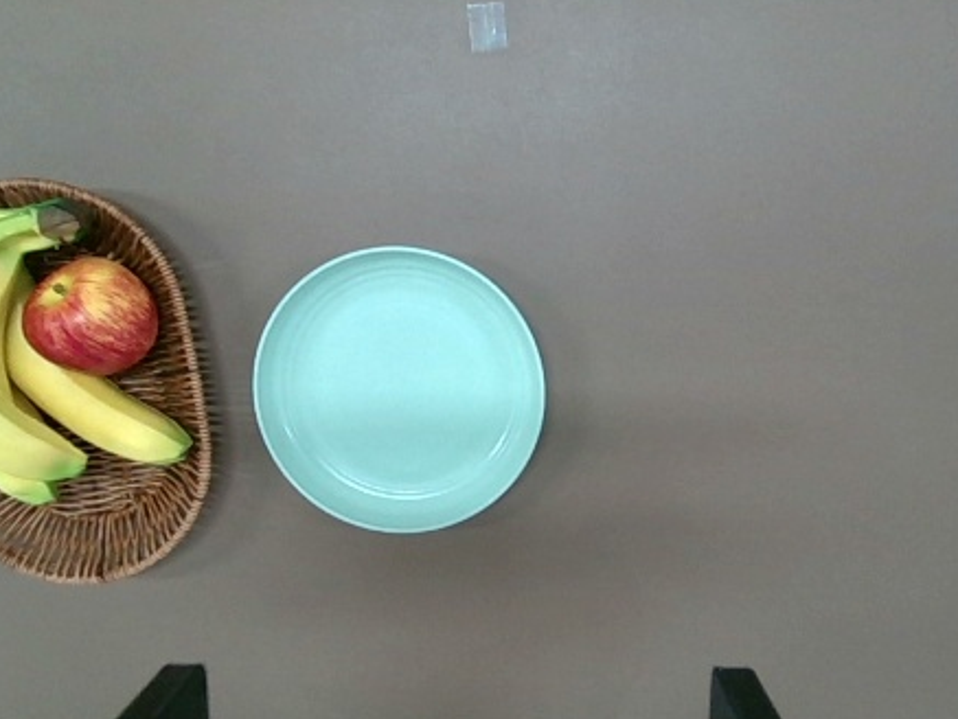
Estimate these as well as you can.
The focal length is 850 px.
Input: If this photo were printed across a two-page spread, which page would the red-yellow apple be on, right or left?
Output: Left.
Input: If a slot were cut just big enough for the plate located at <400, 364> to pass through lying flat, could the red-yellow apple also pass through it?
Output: Yes.
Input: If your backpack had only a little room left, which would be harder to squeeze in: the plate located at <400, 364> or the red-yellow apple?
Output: The plate.
